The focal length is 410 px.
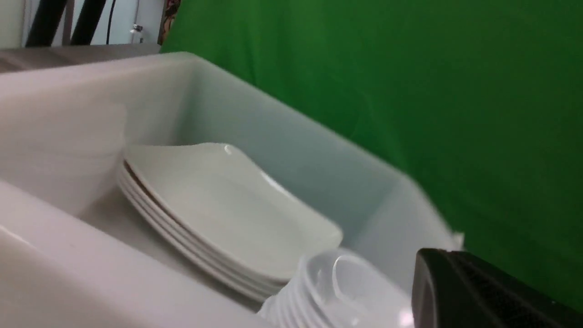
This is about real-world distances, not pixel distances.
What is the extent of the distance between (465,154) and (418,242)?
0.240m

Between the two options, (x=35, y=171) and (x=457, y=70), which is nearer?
(x=35, y=171)

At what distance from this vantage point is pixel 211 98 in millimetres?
613

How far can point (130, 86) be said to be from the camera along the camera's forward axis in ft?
1.363

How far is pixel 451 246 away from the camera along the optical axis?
0.440 m

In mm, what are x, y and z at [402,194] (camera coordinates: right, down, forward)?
(160, 37, 601)

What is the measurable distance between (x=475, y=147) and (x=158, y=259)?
0.511m

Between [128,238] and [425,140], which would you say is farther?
[425,140]

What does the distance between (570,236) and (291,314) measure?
2.141ft

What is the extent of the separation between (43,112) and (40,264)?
6.89 inches

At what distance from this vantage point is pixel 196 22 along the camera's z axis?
0.620 meters

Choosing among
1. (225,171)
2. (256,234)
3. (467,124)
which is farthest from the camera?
(467,124)

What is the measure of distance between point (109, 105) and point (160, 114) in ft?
0.444

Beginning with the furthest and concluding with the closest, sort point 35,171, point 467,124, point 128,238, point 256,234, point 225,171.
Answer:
point 467,124, point 225,171, point 256,234, point 128,238, point 35,171

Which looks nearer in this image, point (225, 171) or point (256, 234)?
point (256, 234)

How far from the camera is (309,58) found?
24.41 inches

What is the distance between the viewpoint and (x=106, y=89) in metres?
0.372

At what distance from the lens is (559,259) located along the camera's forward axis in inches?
28.34

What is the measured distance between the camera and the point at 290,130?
620 mm

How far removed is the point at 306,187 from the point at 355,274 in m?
0.311

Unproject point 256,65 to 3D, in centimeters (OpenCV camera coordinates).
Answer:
(-5.6, -15.8, 62.7)

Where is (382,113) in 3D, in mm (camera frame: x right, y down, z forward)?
(140, -87, 644)

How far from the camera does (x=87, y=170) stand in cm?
39.3
